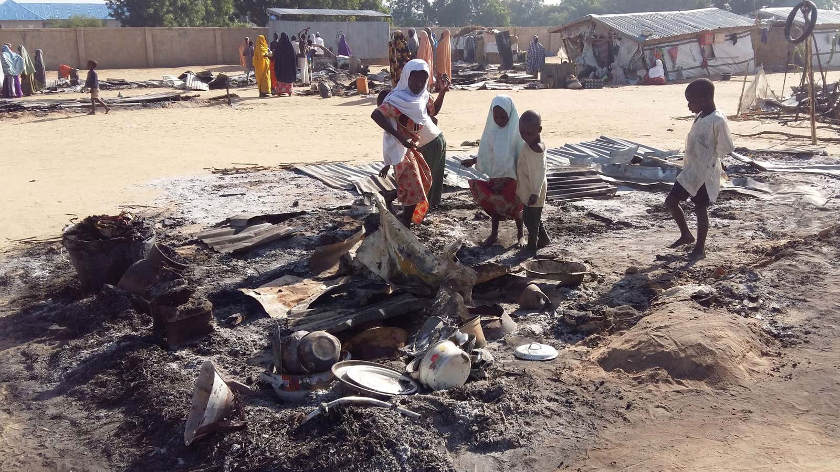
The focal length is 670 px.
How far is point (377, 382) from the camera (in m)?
3.494
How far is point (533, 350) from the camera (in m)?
3.891
